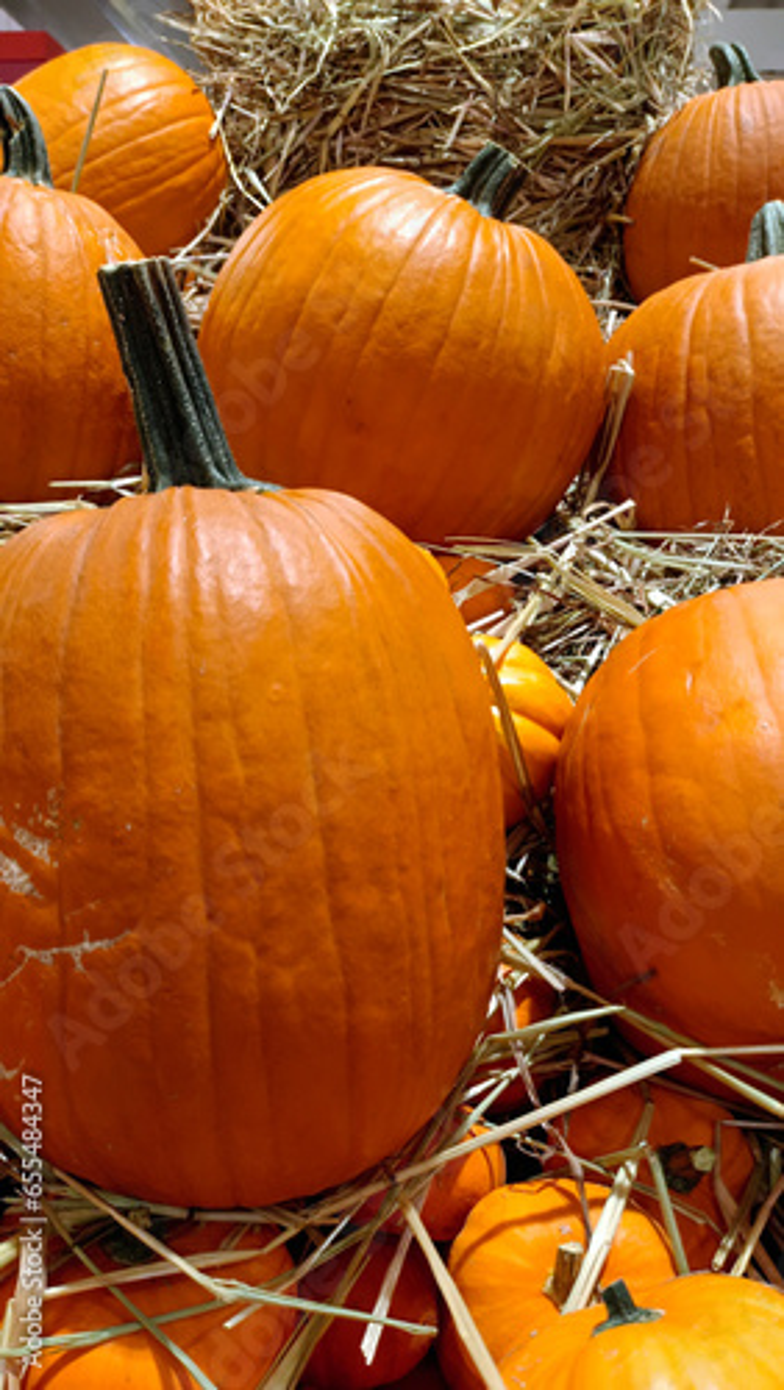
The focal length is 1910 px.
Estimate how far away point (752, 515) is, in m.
1.30
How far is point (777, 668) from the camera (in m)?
1.00
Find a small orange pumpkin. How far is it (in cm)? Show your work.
Location: (132, 140)
Edges: (59, 56), (204, 221)
Size in pixels = sqrt((204 - 59)^2 + (221 - 56)^2) = 220 px
True size ≈ 18.6 cm
Distance from the camera = focal length * true size / size in pixels = 1910 * 18.6 / 220 = 161.5 cm
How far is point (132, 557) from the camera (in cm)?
89.4
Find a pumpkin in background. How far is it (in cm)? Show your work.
Location: (407, 351)
Edges: (232, 254), (588, 448)
Size in pixels = sqrt((588 - 232)^2 + (448 - 254)^2) = 405 px
True size ≈ 26.1 cm
Distance from the camera = focal length * true size / size in pixels = 1910 * 26.1 / 405 = 123.1 cm
